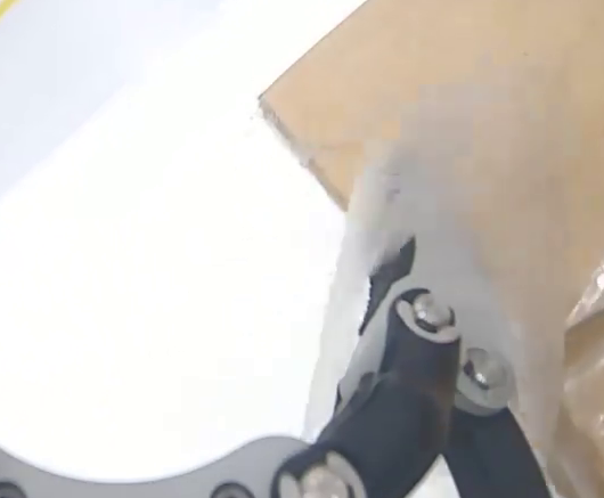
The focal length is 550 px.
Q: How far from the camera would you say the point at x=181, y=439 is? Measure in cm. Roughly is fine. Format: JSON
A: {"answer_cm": 36}
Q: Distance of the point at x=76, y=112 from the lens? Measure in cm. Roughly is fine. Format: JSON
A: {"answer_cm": 146}
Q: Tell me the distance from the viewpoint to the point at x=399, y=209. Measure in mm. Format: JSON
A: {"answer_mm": 119}
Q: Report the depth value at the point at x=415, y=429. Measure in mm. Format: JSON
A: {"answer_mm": 84}
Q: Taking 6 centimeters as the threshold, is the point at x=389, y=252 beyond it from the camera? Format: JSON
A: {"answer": true}
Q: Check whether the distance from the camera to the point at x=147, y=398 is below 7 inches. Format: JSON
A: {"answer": false}
